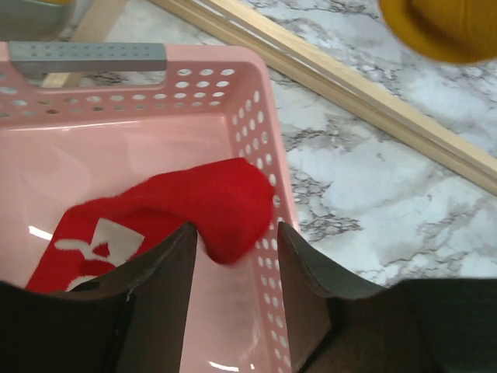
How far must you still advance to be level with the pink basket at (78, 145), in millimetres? 95 millimetres
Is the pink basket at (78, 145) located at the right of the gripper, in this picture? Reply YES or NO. NO
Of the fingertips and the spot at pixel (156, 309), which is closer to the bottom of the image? The spot at pixel (156, 309)
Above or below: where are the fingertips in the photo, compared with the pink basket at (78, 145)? Below
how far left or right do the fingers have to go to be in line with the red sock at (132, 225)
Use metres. Left by 0.08 metres
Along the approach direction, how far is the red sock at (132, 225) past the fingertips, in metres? 0.04 metres
